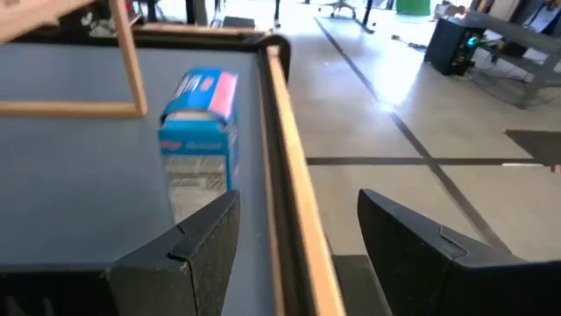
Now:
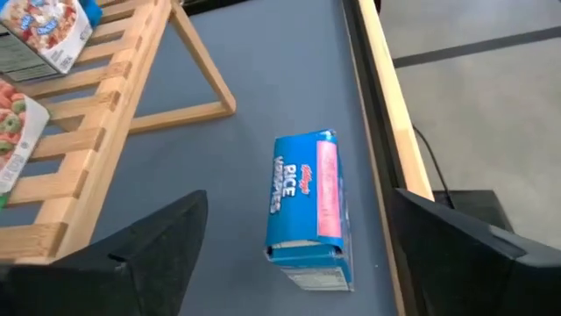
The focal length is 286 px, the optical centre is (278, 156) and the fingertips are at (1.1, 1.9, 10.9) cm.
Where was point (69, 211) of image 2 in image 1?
out of view
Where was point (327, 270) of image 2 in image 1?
[211, 161]
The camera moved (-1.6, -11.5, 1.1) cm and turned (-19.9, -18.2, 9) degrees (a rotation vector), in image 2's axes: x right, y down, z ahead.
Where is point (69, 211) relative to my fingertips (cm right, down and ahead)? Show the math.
Same point in image 1: out of view, so can't triangulate
Depth: about 13.4 cm
Right of the camera = (x - centre x) * depth / focal length = (69 - 278) * 13.4 / 286 = -9.8 cm
Down from the camera = (y - centre y) * depth / focal length = (211 - 156) * 13.4 / 286 = 2.6 cm
Offset = (right, down, depth) - fingertips = (-9.8, 2.6, 13.4) - (1.1, 1.9, 10.9) = (-10.9, 0.7, 2.5) cm
Between the fingers? no
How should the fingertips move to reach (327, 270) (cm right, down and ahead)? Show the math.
Same point in image 1: (211, 161)
Lens distortion: small
With the camera's turn undone = (211, 161) rotated by (19.9, 18.2, -9) degrees = (296, 62)
Disparity in y = 62 - 270 = -208 px
Pixels from centre = 62 - 156 = -94 px
Depth = (focal length * move down - pixels from centre * move ahead) / disparity = (286 * (-11.5) - (-94) * 1.1) / (-208) = (-3289 - (-103.4)) / (-208) = -3185.6 / (-208) = 15.3 cm
Right of the camera = (x - centre x) * depth / focal length = (327 - 278) * 15.3 / 286 = 2.6 cm
Down from the camera = (y - centre y) * depth / focal length = (270 - 156) * 15.3 / 286 = 6.1 cm
Offset = (right, down, depth) - fingertips = (2.6, 6.1, 15.3) - (1.1, 1.9, 10.9) = (1.5, 4.2, 4.4) cm
Between the fingers? no
